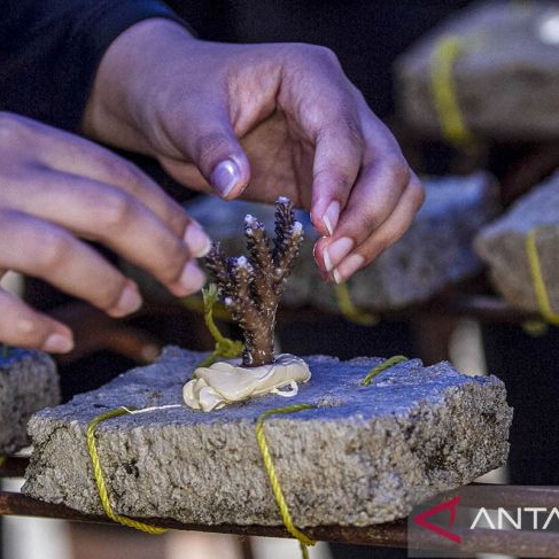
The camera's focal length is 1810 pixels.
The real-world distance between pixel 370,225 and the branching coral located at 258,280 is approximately 2.0 inches.
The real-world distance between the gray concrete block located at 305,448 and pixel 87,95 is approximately 8.8 inches.
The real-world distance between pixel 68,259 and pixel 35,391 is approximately 7.1 inches.
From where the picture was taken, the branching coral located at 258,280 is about 28.0 inches away.
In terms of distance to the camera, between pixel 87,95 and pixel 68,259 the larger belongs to pixel 87,95.
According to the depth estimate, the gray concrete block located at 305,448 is 25.9 inches from the camera.
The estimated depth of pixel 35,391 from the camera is 31.0 inches.
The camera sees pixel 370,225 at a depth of 27.2 inches.
